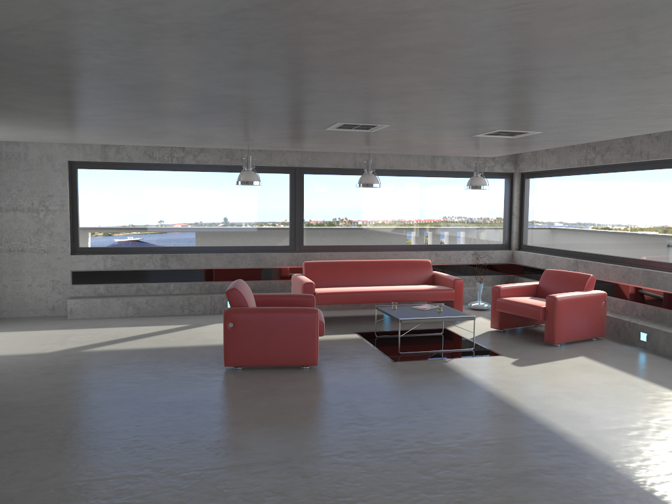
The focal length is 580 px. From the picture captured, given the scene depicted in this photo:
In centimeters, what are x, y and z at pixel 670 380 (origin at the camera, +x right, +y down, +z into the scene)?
(353, 136, 615)

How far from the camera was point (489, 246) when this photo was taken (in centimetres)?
1120

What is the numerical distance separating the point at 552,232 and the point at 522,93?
6574 millimetres

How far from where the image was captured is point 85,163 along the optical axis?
9289 mm

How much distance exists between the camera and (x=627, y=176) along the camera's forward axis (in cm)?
855

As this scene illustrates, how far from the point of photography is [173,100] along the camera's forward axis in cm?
472

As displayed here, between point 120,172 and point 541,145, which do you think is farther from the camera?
point 120,172

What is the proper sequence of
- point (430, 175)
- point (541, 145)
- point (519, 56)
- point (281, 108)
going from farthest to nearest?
point (430, 175) → point (541, 145) → point (281, 108) → point (519, 56)

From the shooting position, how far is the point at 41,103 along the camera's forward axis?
194 inches

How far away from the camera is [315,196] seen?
33.9ft

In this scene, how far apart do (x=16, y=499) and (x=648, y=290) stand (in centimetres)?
768

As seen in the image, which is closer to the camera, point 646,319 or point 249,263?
point 646,319

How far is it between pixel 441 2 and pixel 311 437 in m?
3.34

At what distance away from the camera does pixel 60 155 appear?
9.12m

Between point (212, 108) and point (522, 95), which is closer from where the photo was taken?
point (522, 95)

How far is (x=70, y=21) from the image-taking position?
268cm

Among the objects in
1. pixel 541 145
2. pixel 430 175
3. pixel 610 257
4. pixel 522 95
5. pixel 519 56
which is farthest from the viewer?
pixel 430 175

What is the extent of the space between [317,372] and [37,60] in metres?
4.08

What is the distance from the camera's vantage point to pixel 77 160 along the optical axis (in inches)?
361

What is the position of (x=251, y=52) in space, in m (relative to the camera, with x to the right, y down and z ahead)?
(-0.46, -1.09, 3.19)

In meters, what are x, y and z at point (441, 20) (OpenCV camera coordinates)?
(0.47, -1.04, 2.60)

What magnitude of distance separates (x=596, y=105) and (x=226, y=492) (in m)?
4.04

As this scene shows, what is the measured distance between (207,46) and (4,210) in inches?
291
